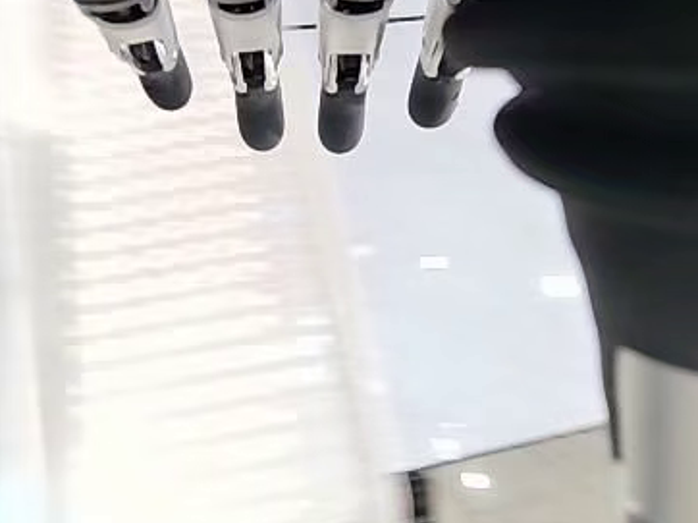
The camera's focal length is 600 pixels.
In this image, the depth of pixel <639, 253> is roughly 6.4 centimeters.
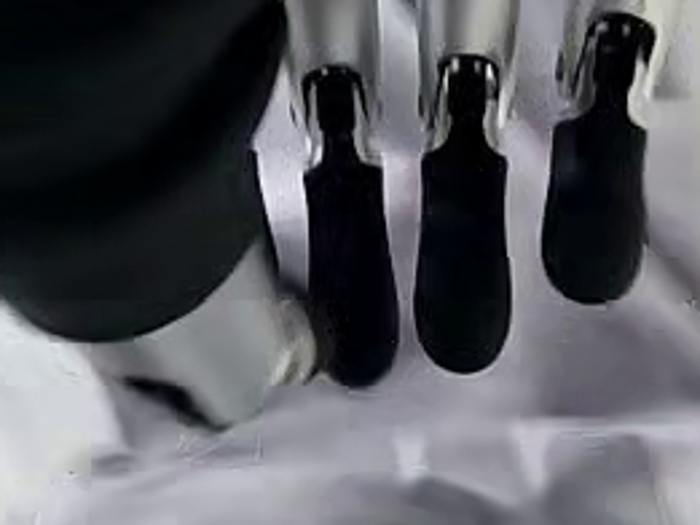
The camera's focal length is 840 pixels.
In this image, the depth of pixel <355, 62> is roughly 13.0 centimeters.
